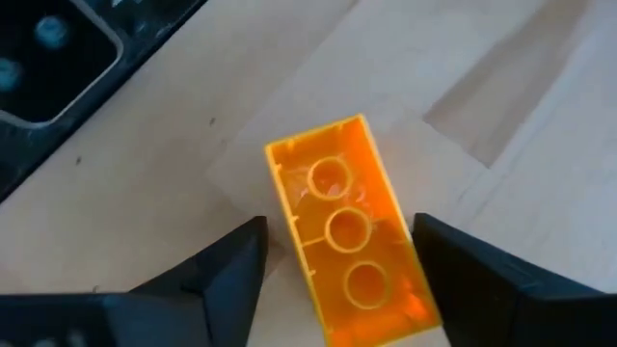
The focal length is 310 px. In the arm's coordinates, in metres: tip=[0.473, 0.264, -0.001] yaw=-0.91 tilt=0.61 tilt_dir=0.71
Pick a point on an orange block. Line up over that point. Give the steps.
Orange block: at (352, 236)
Where the gripper would land: (344, 227)
Gap right in the image ≈ 0.002 m
Gap up in the image ≈ -0.004 m
Image right, in the arm's axes = (cos(yaw), sin(yaw)) = (cos(-0.91), sin(-0.91)) = (0.614, -0.790)
Image up, in the arm's axes = (-sin(yaw), cos(yaw)) = (0.790, 0.614)
Move = gap right × image right + gap up × image up = 0.002 × (0.614, -0.790) + (-0.004) × (0.790, 0.614) = (-0.002, -0.004) m
Target = tip + move = (0.473, 0.264) + (-0.002, -0.004) = (0.471, 0.260) m
Distance to move = √((-0.002)² + (-0.004)²) = 0.004 m
Already lined up (within 0.02 m)? 0.004 < 0.02, so yes
